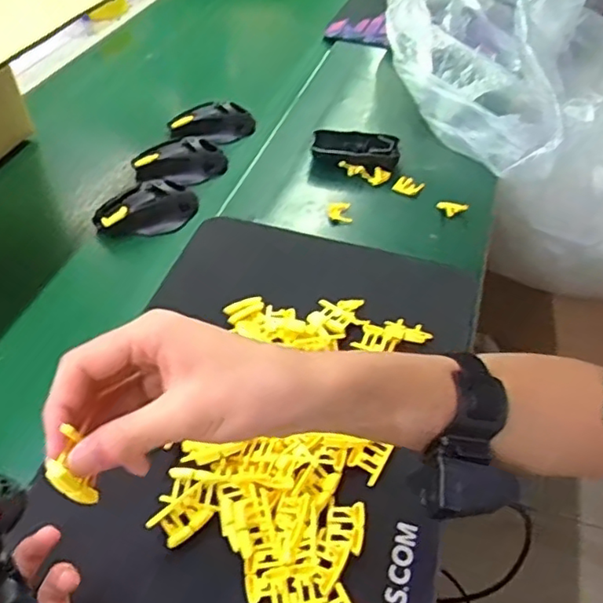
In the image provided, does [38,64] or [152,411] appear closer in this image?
[152,411]

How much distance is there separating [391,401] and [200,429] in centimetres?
11.4

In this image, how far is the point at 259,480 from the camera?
1.427 feet

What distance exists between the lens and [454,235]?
0.674 metres

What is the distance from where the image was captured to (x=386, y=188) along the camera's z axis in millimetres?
737

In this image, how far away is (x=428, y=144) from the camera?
2.647 feet

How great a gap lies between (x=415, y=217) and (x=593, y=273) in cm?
48.3

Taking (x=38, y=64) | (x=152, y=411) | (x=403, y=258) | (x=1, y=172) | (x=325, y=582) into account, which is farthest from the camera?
(x=38, y=64)

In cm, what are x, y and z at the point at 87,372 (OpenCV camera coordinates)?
(-10.7, 3.6, 29.7)

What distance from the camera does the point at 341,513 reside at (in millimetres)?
429

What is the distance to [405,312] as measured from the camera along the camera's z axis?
700 mm

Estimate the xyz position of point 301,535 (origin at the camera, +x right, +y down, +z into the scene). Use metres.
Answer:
(0.000, 0.162, 0.411)

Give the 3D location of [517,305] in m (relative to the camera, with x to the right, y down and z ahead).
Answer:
(0.428, 0.009, 1.175)

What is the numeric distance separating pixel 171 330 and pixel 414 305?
1.398 ft

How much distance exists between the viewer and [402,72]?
839 mm

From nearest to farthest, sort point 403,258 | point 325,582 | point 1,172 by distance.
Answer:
1. point 325,582
2. point 403,258
3. point 1,172

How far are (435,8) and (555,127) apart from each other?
0.416 m

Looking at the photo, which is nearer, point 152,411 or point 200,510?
point 152,411

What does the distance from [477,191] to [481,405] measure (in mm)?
434

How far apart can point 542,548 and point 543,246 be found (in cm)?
61.3

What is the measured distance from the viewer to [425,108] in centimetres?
82.1

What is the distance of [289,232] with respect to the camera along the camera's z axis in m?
0.663

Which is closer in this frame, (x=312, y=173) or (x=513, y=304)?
(x=312, y=173)
